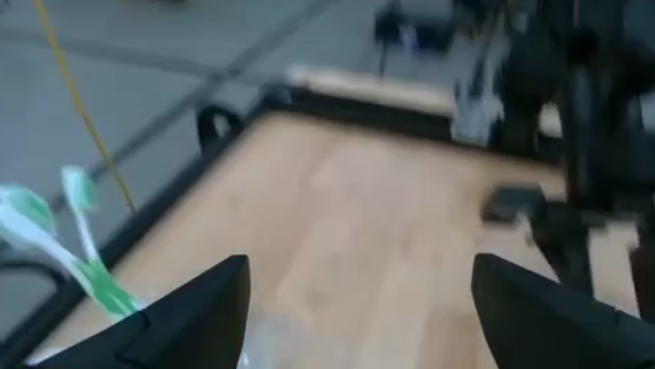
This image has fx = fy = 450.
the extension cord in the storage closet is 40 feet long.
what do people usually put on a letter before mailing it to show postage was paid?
a stamp
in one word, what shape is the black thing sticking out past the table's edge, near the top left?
loop
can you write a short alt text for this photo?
a blurry view over a light wooden tabletop with a black edge, with green and white brush-like items on the left.
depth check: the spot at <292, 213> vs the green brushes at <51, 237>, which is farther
the spot at <292, 213>
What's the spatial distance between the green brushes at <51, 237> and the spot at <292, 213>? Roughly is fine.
0.3m
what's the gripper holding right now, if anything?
nothing that can be seen
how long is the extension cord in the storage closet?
40 feet
